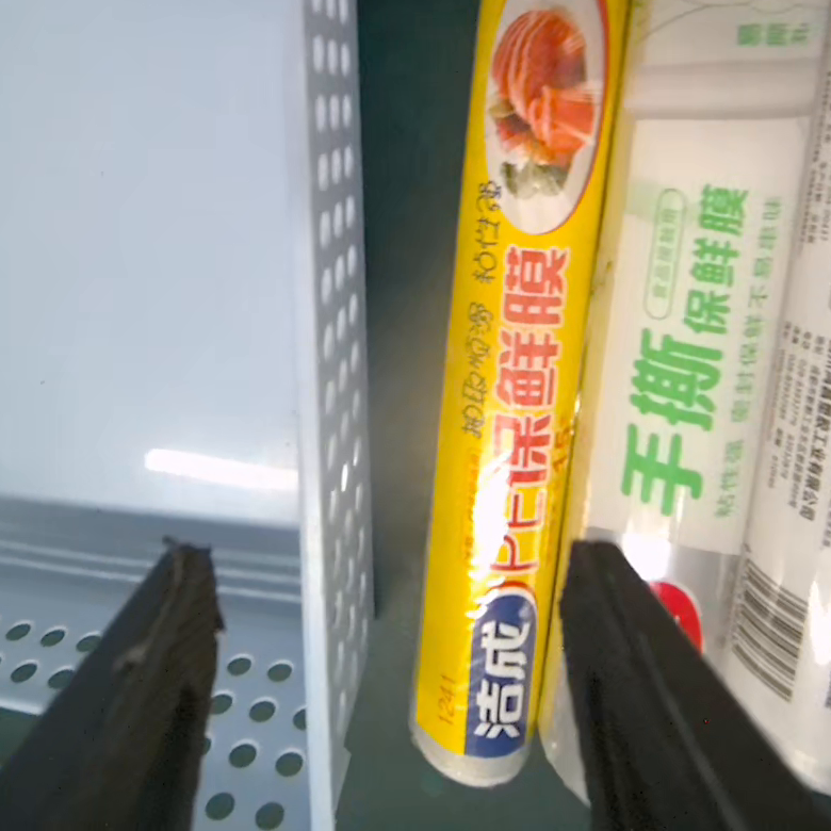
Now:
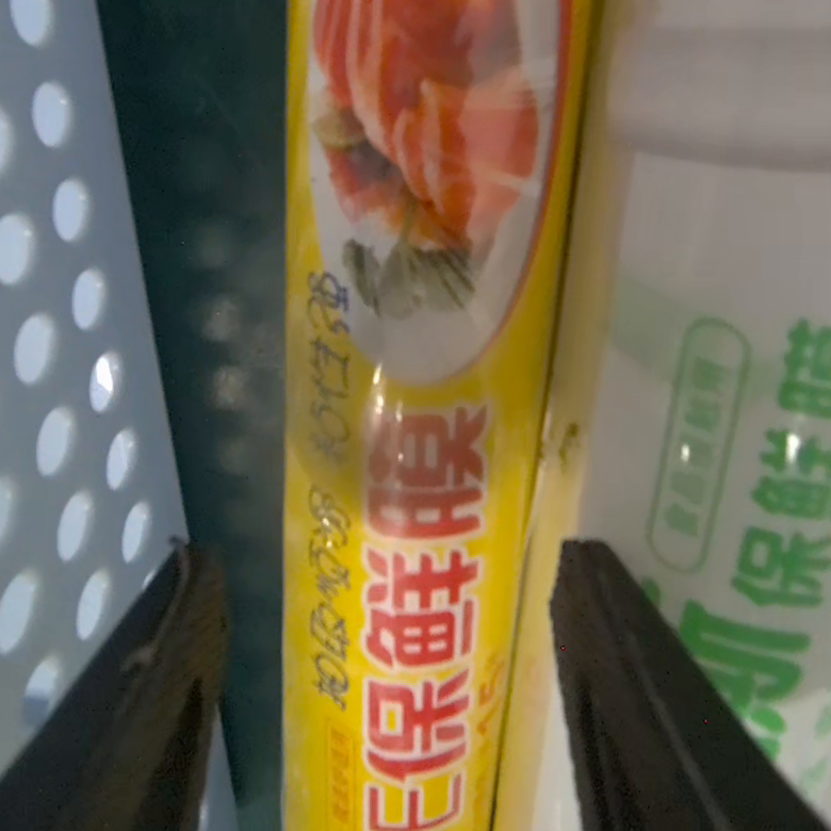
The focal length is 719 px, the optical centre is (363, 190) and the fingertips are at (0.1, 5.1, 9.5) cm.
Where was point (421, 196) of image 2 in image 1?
[540, 139]
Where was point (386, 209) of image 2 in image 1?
[523, 145]
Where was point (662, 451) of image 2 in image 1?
[649, 257]
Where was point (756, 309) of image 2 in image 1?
[688, 181]
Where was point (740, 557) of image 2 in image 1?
[687, 307]
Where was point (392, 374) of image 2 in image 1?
[520, 230]
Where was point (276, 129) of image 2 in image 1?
[462, 118]
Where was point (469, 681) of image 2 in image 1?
[551, 422]
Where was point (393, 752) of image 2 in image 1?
[506, 465]
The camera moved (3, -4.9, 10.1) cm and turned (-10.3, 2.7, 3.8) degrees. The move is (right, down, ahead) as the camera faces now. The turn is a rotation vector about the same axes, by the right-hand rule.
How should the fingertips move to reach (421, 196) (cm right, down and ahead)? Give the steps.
In image 1: (540, 139)
Lens distortion: small
Corrected for the turn = (540, 139) rotated by (10.3, -2.7, -3.8) degrees = (501, -4)
Parallax in y = -4 - 196 = -200 px
Pixels from centre = -4 - 190 = -194 px
Depth = (focal length * move down - pixels from centre * move ahead) / parallax = (719 * (-4.9) - (-194) * 10.1) / (-200) = (-3523.1 - (-1959.4)) / (-200) = -1563.7 / (-200) = 7.8 cm
Right of the camera = (x - centre x) * depth / focal length = (421 - 363) * 7.8 / 719 = 0.6 cm
Down from the camera = (y - centre y) * depth / focal length = (196 - 190) * 7.8 / 719 = 0.1 cm
From the fingertips = (right, down, depth) - fingertips = (0.6, 0.1, 7.8) - (0.1, 5.1, 9.5) = (0.5, -5.0, -1.7) cm
Would the fingertips close on that exact spot? no
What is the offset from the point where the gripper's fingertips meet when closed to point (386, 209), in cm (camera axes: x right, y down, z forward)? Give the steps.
In image 1: (523, 145)
Lens distortion: small
Corrected for the turn = (523, 145) rotated by (10.3, -2.7, -3.8) degrees = (484, 4)
Parallax in y = 4 - 209 = -205 px
Pixels from centre = 4 - 190 = -186 px
Depth = (focal length * move down - pixels from centre * move ahead) / parallax = (719 * (-4.9) - (-186) * 10.1) / (-205) = (-3523.1 - (-1878.6)) / (-205) = -1644.5 / (-205) = 8.0 cm
Right of the camera = (x - centre x) * depth / focal length = (386 - 363) * 8.0 / 719 = 0.3 cm
Down from the camera = (y - centre y) * depth / focal length = (209 - 190) * 8.0 / 719 = 0.2 cm
From the fingertips = (right, down, depth) - fingertips = (0.3, 0.2, 8.0) - (0.1, 5.1, 9.5) = (0.2, -4.9, -1.5) cm
Would the fingertips close on that exact spot? no
